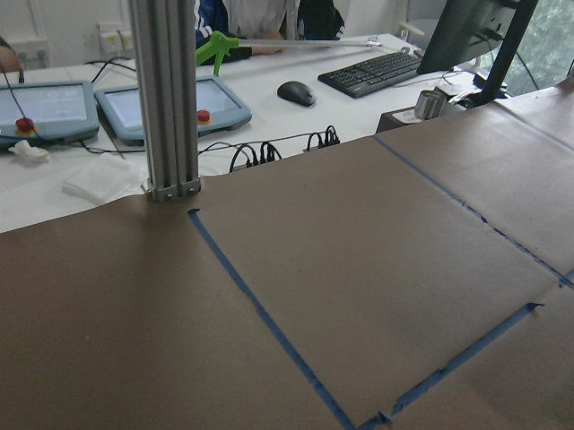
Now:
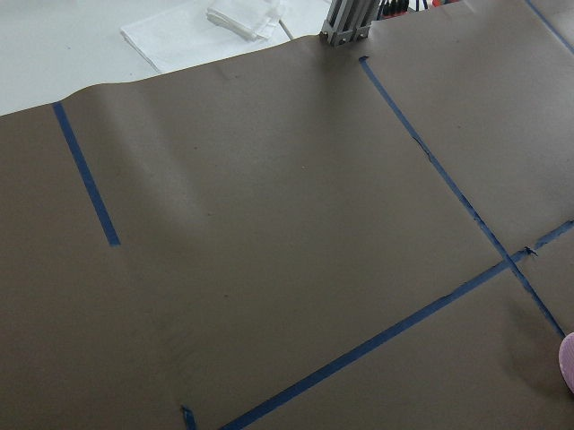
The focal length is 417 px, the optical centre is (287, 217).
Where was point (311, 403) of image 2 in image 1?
out of view
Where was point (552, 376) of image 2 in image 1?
out of view
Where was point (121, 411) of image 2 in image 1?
out of view
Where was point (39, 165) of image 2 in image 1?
out of view
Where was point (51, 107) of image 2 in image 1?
out of view
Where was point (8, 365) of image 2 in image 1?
out of view
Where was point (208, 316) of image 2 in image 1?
out of view
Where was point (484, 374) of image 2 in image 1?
out of view
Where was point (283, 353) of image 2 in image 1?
out of view
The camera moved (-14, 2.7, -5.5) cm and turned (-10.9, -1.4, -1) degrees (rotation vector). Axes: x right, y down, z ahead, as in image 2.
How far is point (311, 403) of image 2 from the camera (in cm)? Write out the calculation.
Match in image 1: out of view, so can't triangulate
Estimated depth: about 39.5 cm
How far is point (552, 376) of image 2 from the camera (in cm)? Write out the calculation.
Match in image 1: out of view, so can't triangulate
Estimated depth: about 45.2 cm
